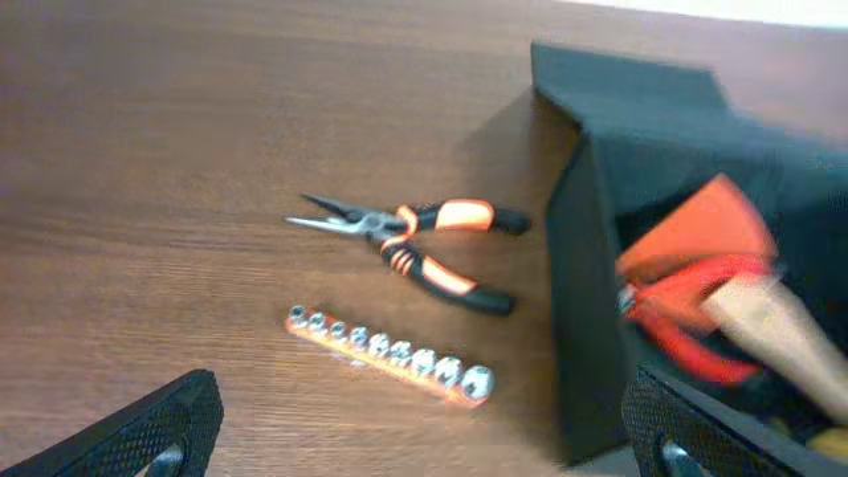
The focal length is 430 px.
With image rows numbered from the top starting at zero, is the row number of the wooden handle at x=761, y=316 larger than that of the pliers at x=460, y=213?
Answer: yes
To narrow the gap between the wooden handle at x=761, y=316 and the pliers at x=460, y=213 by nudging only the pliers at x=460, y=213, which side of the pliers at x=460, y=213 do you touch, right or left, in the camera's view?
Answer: left
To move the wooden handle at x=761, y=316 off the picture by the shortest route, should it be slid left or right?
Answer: right
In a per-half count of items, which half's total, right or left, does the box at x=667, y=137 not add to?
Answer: left
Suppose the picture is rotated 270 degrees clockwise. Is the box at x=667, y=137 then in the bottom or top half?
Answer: top
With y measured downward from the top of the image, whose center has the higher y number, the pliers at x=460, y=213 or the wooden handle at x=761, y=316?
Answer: the wooden handle
